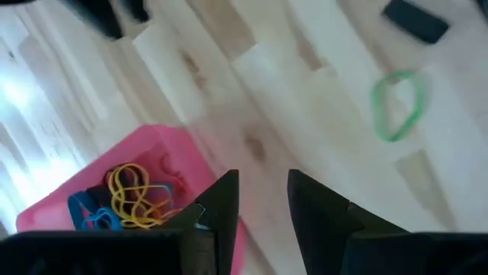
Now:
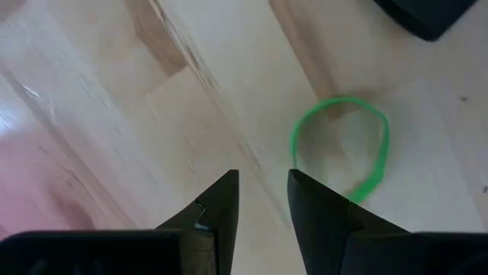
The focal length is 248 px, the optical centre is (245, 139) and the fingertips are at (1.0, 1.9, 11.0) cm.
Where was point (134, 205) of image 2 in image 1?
[292, 140]
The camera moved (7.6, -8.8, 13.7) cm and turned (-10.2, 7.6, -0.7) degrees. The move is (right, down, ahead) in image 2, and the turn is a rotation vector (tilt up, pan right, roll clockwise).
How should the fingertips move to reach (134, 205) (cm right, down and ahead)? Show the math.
Match in image 1: (292, 140)
Lens distortion: small
With the camera's turn undone = (292, 140) rotated by (10.2, -7.6, 0.7) degrees = (259, 96)
Disparity in x = 259 - 134 = 125 px
Pixels from centre = 259 - 245 = 14 px
Depth = (focal length * move right - pixels from centre * move ahead) / disparity = (248 * 7.6 - 14 * 13.7) / 125 = (1884.8 - 191.8) / 125 = 1693 / 125 = 13.5 cm
Right of the camera = (x - centre x) * depth / focal length = (134 - 245) * 13.5 / 248 = -6.0 cm
Down from the camera = (y - centre y) * depth / focal length = (205 - 139) * 13.5 / 248 = 3.6 cm
From the fingertips = (right, down, depth) - fingertips = (-6.0, 3.6, 13.5) - (1.0, 1.9, 11.0) = (-7.0, 1.7, 2.5) cm
Would closing now pinch that exact spot? no
